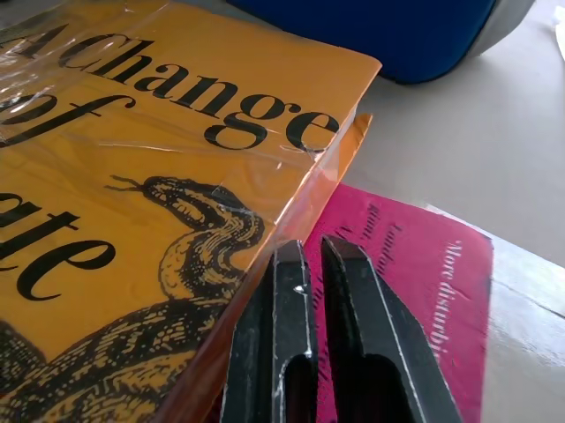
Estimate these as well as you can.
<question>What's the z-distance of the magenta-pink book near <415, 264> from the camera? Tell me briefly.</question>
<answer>The estimated depth of the magenta-pink book near <415, 264> from the camera is 11.7 cm.</answer>
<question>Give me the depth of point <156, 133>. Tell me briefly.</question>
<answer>In camera coordinates, point <156, 133> has a depth of 12.5 cm.</answer>
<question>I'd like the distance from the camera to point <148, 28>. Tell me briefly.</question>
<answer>Point <148, 28> is at a depth of 16.4 cm.</answer>
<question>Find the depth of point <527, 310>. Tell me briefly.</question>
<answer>Point <527, 310> is at a depth of 11.5 cm.</answer>
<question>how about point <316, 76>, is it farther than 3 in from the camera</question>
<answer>Yes.</answer>
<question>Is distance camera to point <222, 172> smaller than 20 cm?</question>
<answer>Yes.</answer>
